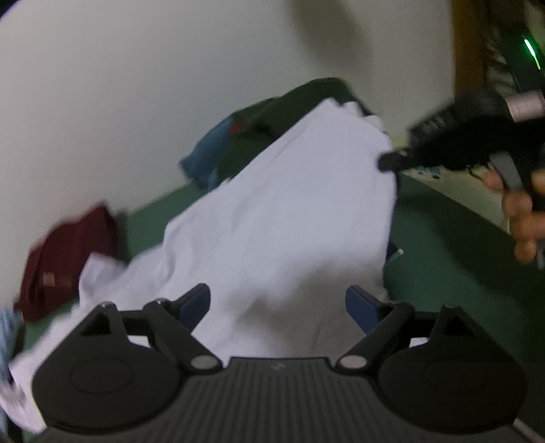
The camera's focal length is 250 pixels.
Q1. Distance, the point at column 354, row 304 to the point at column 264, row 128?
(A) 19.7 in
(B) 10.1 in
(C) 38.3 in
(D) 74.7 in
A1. B

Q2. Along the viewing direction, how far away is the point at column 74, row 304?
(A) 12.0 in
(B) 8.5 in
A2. A

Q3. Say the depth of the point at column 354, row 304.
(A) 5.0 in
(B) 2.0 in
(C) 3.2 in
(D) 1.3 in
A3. A

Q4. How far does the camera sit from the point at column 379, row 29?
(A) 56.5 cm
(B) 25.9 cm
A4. A

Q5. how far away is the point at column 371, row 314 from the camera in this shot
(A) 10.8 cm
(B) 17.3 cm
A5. A

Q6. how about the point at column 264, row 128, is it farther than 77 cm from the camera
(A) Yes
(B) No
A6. B

